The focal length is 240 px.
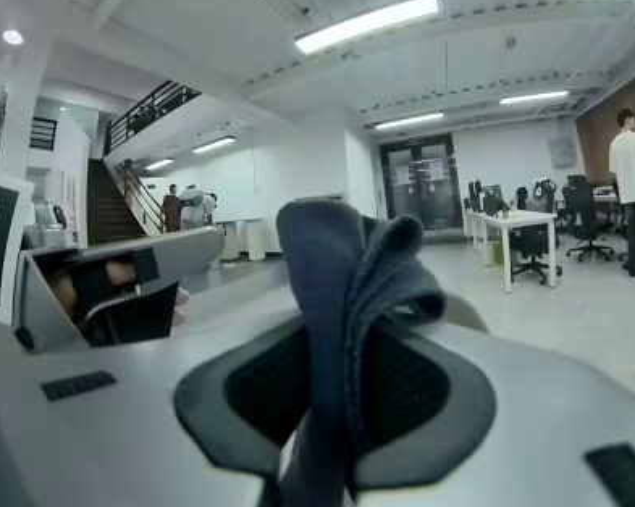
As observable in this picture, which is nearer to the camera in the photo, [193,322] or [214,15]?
[214,15]

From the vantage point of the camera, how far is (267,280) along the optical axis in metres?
3.612

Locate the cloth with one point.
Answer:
(348, 318)

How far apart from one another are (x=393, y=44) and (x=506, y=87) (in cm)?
262.8

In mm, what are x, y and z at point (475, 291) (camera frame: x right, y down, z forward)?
(1802, 517, 2547)

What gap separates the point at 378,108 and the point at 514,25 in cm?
281.5

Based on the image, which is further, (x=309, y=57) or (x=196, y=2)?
(x=309, y=57)

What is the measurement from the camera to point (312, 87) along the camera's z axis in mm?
2978

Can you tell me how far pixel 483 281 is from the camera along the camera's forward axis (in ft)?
9.028

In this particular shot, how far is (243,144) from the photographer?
14.776 ft

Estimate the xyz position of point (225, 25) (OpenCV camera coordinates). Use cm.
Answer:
(-94.4, -207.4, 157.9)

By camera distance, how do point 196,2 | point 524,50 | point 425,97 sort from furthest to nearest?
point 425,97
point 524,50
point 196,2

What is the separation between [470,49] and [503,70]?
952 millimetres

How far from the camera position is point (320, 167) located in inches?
150.55

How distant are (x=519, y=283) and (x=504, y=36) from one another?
2.979 m

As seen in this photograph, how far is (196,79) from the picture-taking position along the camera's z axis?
2.191 metres

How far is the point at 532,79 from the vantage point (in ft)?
7.935

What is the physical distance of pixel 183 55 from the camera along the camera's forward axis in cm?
193.3
